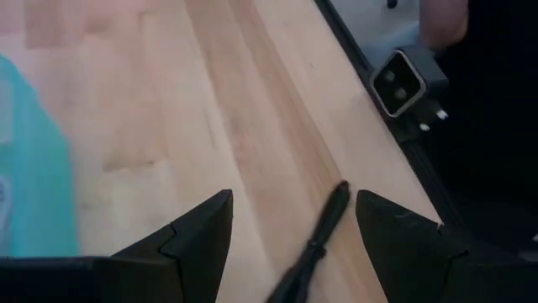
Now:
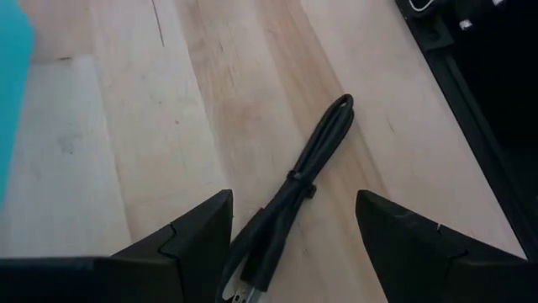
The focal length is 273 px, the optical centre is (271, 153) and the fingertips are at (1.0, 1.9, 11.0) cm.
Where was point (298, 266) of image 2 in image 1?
out of view
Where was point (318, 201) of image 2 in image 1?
[328, 261]
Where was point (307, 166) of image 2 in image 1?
[320, 235]
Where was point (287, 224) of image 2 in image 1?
[308, 278]
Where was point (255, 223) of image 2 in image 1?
[288, 279]
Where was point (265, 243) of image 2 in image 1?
[295, 293]
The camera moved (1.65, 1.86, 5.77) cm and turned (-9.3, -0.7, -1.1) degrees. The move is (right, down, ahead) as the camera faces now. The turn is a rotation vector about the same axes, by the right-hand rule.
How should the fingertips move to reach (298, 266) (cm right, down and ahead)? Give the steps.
Match in image 1: out of view, so can't triangulate
Estimated depth ≈ 12.0 cm
Right of the camera = (x - centre x) * depth / focal length = (298 - 271) * 12.0 / 273 = 1.2 cm
Down from the camera = (y - centre y) * depth / focal length = (266 - 153) * 12.0 / 273 = 5.0 cm
Offset = (right, down, depth) - fingertips = (1.2, 5.0, 12.0) - (1.0, 1.9, 11.0) = (0.2, 3.1, 1.0) cm
Between the fingers? no
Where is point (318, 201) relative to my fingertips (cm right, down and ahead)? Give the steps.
Match in image 1: (328, 261)
Lens distortion: small
With the camera's turn undone = (328, 261) rotated by (9.3, 0.7, 1.1) degrees = (327, 214)
Shift in y = 214 - 201 = 13 px
Pixels from centre = 214 - 153 = 61 px
Depth = (focal length * move down - pixels from centre * move ahead) / shift = (273 * 1.86 - 61 * 5.77) / 13 = (507.78 - 351.97) / 13 = 155.81 / 13 = 12.0 cm
Right of the camera = (x - centre x) * depth / focal length = (318 - 271) * 12.0 / 273 = 2.1 cm
Down from the camera = (y - centre y) * depth / focal length = (201 - 153) * 12.0 / 273 = 2.1 cm
Offset = (right, down, depth) - fingertips = (2.1, 2.1, 12.0) - (1.0, 1.9, 11.0) = (1.1, 0.2, 1.0) cm
Between the fingers? maybe
